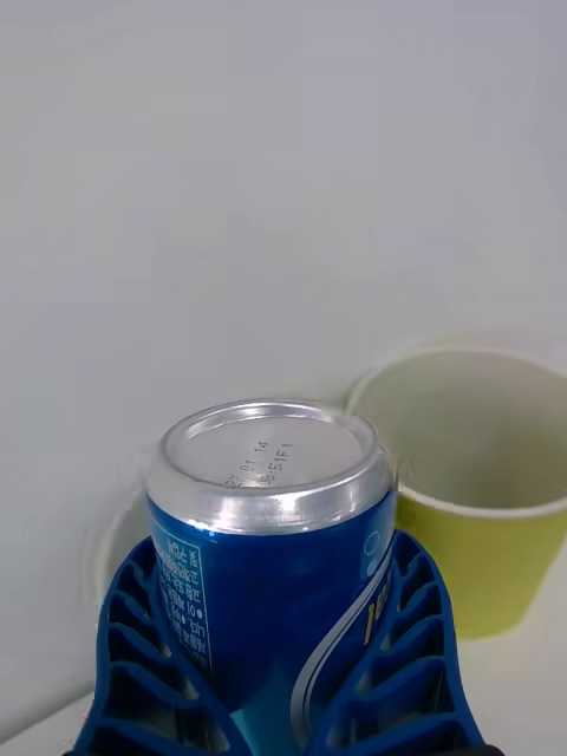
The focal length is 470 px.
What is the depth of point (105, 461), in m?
0.363
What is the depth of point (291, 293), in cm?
36.5
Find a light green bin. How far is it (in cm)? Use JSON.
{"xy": [484, 555], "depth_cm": 35.7}
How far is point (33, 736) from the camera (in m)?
0.453
